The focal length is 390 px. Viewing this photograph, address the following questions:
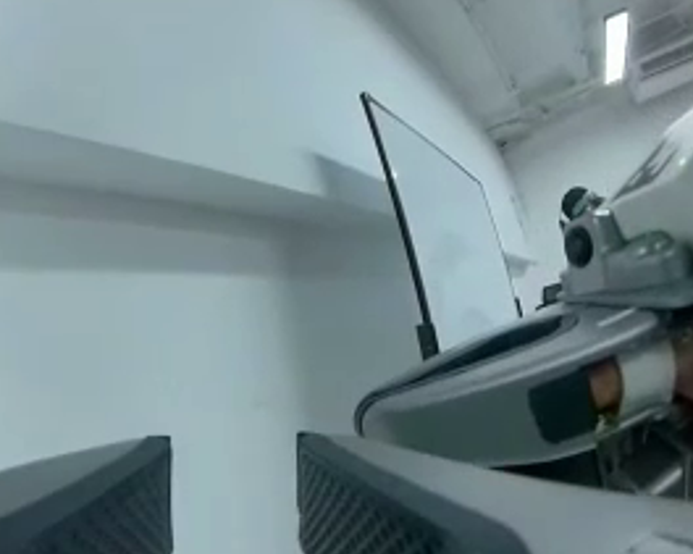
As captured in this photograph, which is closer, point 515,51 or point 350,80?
point 350,80

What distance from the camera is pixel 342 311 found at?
3.851 feet

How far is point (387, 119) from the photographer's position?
40.87 inches

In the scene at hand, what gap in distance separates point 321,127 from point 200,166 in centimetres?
52.9

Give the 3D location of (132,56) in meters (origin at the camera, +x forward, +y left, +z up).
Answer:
(0.542, 0.346, 0.380)

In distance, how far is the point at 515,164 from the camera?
503.1 cm

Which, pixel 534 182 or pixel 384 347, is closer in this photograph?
pixel 384 347

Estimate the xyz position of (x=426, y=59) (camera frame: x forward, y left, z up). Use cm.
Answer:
(301.0, -71.5, 172.6)

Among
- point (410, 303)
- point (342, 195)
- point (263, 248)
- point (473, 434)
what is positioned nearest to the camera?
point (473, 434)

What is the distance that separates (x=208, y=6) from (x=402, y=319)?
1204mm

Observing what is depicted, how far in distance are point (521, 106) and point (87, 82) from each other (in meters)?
4.927

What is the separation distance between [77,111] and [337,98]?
945mm

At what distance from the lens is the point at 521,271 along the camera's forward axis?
14.490ft

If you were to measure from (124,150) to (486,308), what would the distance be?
123.7cm

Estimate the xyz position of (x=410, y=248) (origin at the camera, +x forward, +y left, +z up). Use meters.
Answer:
(0.915, -0.146, 0.064)

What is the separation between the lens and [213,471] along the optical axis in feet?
2.199

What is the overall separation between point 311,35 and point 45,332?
125.4cm

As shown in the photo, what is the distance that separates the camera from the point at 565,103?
465.2 cm

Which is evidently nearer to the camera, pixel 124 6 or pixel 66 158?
pixel 66 158

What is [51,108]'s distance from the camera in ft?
1.302

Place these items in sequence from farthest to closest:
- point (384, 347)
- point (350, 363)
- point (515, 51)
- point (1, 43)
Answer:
point (515, 51) > point (384, 347) > point (350, 363) > point (1, 43)

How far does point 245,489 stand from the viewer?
0.723m

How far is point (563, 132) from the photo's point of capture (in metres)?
4.732
